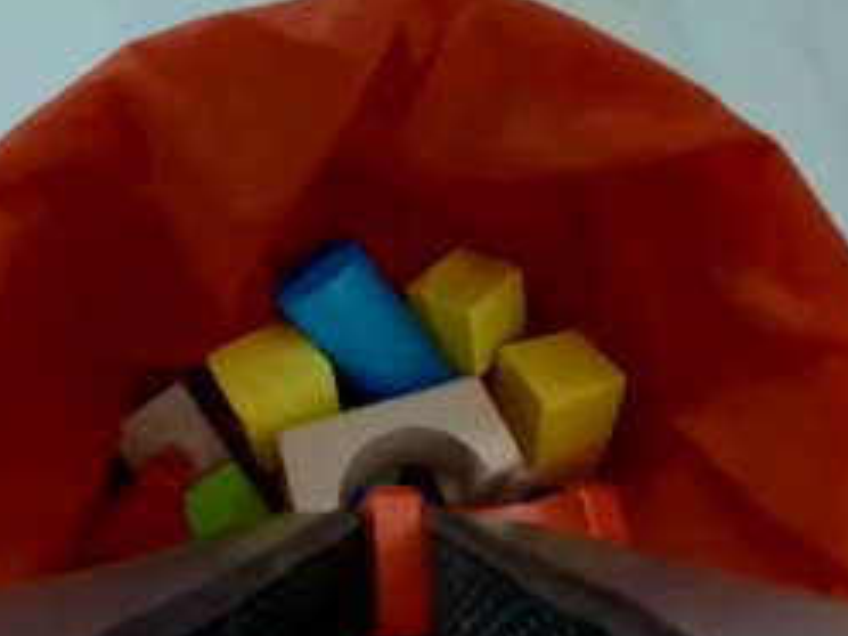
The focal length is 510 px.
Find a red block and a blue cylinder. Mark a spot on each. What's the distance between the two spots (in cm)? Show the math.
Red block: at (398, 576), depth ≈ 10.3 cm
Blue cylinder: at (367, 312), depth ≈ 14.9 cm
Difference across the image ≈ 5.5 cm
Depth difference = 14.9 - 10.3 = 4.6 cm
Distance = sqrt(difference across the image^2 + depth difference^2) = sqrt(5.5^2 + 4.6^2) = 7.2 cm
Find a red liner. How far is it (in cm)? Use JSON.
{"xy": [740, 247], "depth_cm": 9.4}
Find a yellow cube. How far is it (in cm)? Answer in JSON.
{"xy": [555, 401], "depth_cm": 14.5}
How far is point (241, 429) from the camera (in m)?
0.15
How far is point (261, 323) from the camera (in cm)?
15.6
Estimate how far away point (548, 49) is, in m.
0.10
